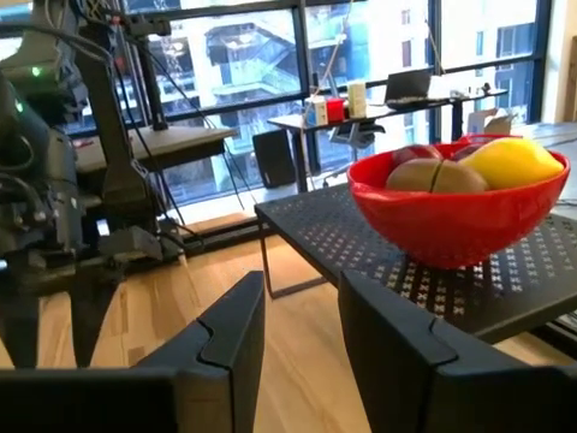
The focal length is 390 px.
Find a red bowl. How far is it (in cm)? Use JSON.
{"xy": [448, 227], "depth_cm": 24.3}
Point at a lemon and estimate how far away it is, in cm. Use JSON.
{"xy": [512, 161], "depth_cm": 25.5}
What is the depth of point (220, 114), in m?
3.61
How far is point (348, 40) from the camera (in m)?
3.66
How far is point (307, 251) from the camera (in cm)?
35.3
